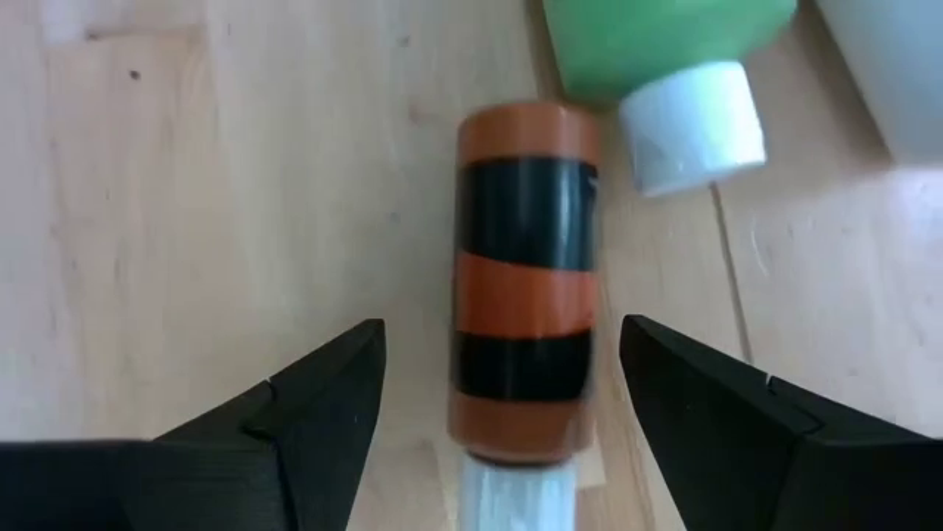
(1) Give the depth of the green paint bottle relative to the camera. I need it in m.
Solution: 0.098
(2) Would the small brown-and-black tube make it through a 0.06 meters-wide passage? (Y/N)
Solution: Y
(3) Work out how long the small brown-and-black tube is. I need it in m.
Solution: 0.077
